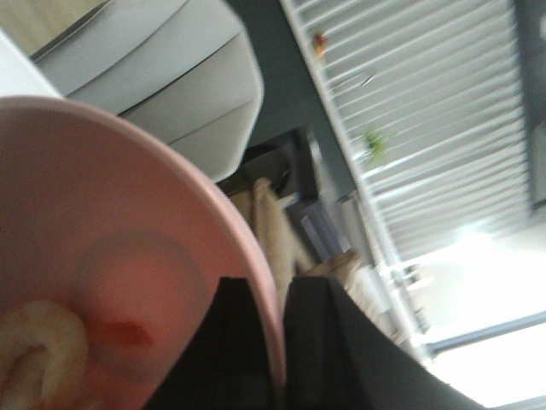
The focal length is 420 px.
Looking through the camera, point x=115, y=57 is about 99 cm away.
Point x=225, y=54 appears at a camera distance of 113 cm.
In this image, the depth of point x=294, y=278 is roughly 11 cm.
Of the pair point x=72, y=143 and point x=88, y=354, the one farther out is point x=88, y=354.
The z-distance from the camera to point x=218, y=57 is 113 cm.
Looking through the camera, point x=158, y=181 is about 14 cm away.
